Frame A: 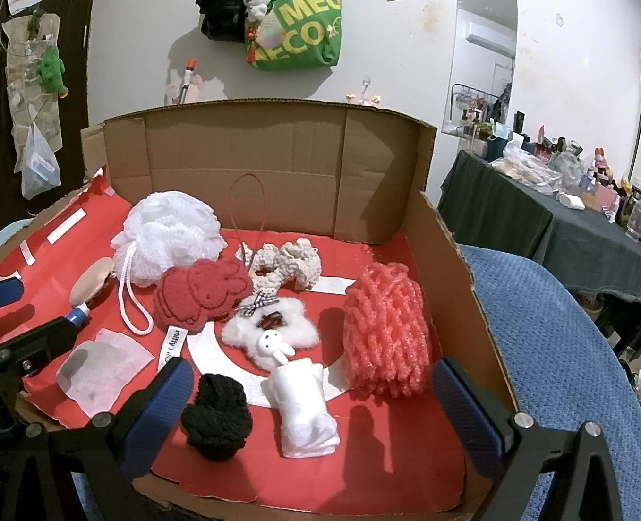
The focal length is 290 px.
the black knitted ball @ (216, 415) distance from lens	10.9cm
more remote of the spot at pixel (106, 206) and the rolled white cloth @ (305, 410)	The spot at pixel (106, 206)
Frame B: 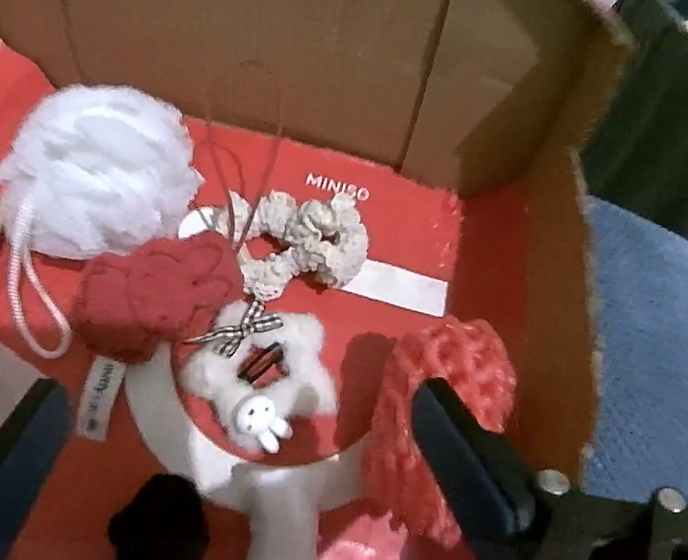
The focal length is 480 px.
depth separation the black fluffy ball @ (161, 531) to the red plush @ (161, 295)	4.0cm
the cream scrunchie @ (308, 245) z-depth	20.4cm
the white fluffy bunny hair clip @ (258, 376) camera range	18.3cm
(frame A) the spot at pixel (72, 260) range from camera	20.8cm
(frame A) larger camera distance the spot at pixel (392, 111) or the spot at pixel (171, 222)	The spot at pixel (392, 111)
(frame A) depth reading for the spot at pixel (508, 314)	23.1cm
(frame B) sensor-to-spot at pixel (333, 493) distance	17.5cm
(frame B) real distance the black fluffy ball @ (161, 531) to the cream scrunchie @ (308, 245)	12.9cm
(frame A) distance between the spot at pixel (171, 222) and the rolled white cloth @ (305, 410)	15.7cm
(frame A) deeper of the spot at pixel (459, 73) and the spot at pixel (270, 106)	The spot at pixel (459, 73)
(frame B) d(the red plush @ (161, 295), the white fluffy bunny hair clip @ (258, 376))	5.0cm
